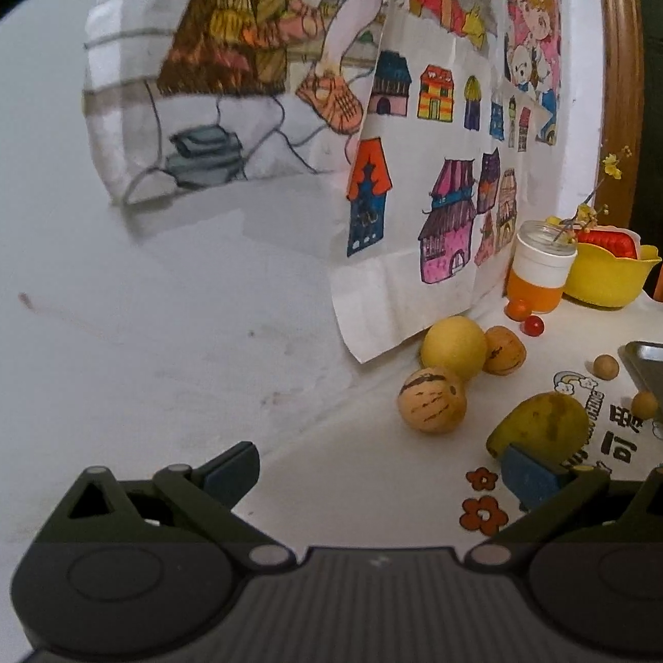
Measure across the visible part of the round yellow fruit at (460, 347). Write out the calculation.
Actual size ≈ 5.7 cm
Edge pixels: (425, 335), (487, 357)
Size in pixels = √((487 - 425)² + (357 - 335)²) = 66 px
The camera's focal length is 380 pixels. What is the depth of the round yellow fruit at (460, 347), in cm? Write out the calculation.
Depth = focal length · actual size / size in pixels = 380 · 5.7 / 66 = 32.8 cm
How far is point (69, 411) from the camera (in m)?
0.135
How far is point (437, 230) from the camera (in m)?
0.310
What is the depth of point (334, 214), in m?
0.227
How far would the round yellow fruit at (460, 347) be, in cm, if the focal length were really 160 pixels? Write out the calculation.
Depth = focal length · actual size / size in pixels = 160 · 5.7 / 66 = 13.8 cm
